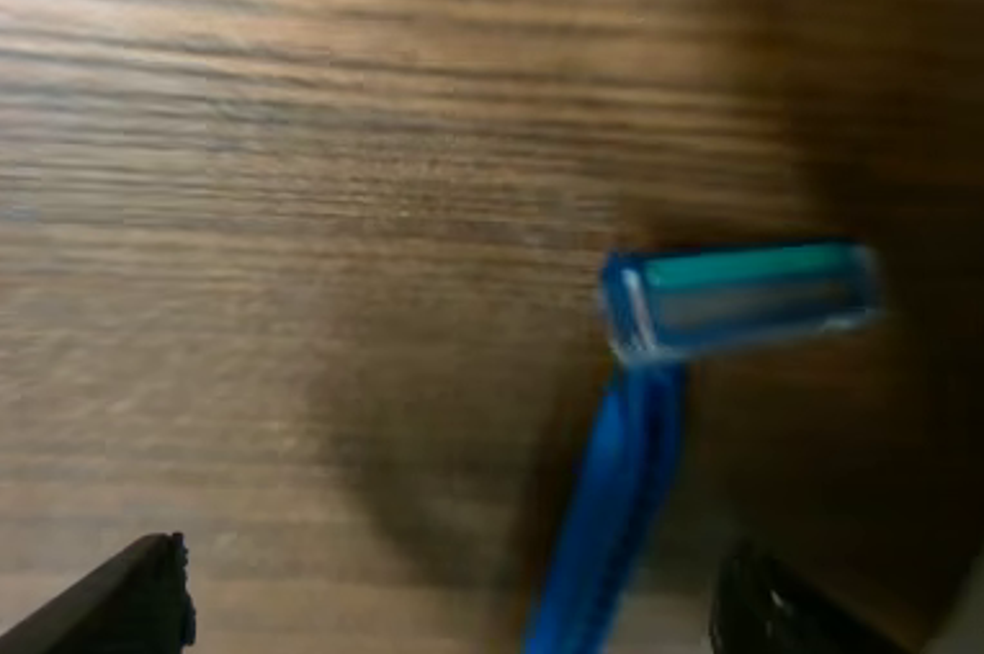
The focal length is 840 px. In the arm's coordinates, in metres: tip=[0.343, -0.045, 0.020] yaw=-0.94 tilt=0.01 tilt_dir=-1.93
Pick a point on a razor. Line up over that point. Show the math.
Razor: at (642, 457)
Going straight down, the gripper lands at: (448, 397)
Gap right in the picture ≈ 0.030 m
Gap up in the picture ≈ -0.008 m
Picture right, in the arm's axes = (cos(yaw), sin(yaw)) = (cos(-0.94), sin(-0.94)) = (0.590, -0.808)
Picture up, in the arm's axes = (-sin(yaw), cos(yaw)) = (0.808, 0.590)
Move = gap right × picture right + gap up × picture up = 0.030 × (0.590, -0.808) + (-0.008) × (0.808, 0.590) = (0.011, -0.029) m
New position = tip + move = (0.343, -0.045) + (0.011, -0.029) = (0.354, -0.074) m
Distance to move = √(0.011² + (-0.029)²) = 0.031 m
Already lined up (within 0.02 m)? 0.031 ≥ 0.02, so no
